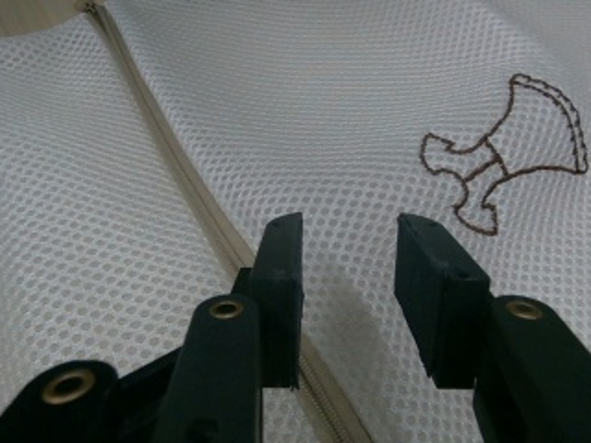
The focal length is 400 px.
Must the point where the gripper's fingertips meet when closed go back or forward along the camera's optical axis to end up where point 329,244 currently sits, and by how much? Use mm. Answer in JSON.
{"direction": "forward", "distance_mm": 30}

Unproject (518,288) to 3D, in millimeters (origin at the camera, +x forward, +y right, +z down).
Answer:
(133, 76, 23)

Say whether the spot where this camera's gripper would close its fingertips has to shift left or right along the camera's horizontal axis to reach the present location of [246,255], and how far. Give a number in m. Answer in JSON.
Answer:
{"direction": "left", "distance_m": 0.031}

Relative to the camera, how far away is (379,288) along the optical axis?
0.135 metres

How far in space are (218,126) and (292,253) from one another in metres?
0.115

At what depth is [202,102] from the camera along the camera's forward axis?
0.192 metres

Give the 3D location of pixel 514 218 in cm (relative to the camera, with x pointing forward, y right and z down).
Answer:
(15.1, 8.5, -0.1)

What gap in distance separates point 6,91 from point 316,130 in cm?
15.9

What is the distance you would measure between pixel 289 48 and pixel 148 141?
0.088 metres

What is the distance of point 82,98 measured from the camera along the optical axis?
205mm

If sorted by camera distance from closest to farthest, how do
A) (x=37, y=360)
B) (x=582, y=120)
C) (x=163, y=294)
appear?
(x=37, y=360) → (x=163, y=294) → (x=582, y=120)

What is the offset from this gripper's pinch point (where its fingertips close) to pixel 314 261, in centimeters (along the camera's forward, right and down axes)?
(2.7, -0.8, 0.7)

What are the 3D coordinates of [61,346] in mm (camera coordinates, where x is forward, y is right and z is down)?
(117, -67, 36)

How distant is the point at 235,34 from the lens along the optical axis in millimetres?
222

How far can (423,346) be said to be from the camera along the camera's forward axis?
8.2 centimetres

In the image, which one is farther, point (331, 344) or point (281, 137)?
point (281, 137)

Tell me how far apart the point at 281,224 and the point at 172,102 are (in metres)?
0.120

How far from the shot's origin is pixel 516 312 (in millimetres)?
70

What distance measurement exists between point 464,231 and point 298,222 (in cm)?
7.7

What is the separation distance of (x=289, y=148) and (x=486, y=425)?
0.129 metres

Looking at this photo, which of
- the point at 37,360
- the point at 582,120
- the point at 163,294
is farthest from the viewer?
the point at 582,120

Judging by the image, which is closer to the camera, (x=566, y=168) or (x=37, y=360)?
(x=37, y=360)

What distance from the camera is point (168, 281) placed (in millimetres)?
149

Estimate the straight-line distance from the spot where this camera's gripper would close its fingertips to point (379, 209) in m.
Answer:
0.040

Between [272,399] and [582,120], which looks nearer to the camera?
[272,399]

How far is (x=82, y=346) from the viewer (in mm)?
118

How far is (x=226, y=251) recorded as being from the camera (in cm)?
15.3
